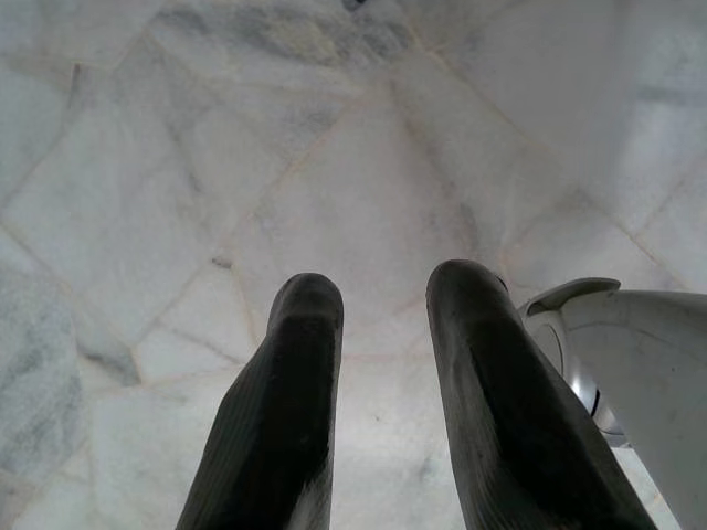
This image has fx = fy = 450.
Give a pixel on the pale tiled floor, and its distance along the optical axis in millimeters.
(331, 166), 667mm
